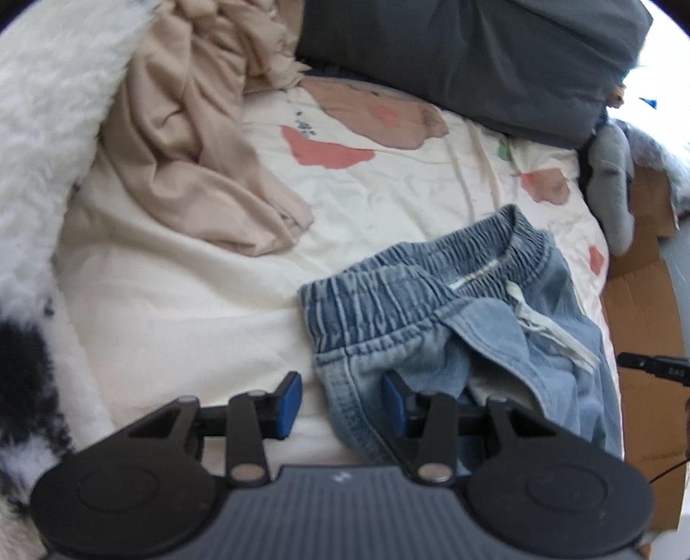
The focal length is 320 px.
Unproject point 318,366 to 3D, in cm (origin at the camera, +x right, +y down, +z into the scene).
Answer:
(-1.2, 2.9, 15.0)

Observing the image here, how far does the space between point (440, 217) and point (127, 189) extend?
24.5 centimetres

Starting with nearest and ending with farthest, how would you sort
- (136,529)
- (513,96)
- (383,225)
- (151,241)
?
(136,529)
(151,241)
(383,225)
(513,96)

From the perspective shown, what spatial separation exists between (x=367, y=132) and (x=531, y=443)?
277 mm

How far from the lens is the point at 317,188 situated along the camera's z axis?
20.3cm

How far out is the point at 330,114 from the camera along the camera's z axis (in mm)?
245

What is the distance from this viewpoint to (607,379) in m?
0.374

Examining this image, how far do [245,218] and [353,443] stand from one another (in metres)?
0.130

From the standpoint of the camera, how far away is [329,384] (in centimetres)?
14.7

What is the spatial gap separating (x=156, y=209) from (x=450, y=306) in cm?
15.9

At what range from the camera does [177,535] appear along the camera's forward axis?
38mm

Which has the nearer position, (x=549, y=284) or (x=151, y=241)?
(x=151, y=241)

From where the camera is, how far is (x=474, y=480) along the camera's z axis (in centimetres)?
5.5

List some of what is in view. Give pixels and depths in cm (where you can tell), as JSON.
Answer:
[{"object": "blue shorts", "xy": [453, 310], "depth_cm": 16.2}, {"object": "cream bedcover", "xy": [181, 302], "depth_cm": 14.2}, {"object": "white fluffy blanket", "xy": [48, 129]}, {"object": "crumpled tan cloth", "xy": [194, 142], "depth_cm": 13.5}, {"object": "dark grey pillow", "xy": [475, 56], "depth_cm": 26.6}, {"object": "white drawstring", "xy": [544, 323]}]

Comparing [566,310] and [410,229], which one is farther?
[566,310]

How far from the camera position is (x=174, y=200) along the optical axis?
135 millimetres

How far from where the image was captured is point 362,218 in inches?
8.73

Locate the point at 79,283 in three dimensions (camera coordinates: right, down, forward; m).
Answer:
(-0.126, -0.011, 0.115)
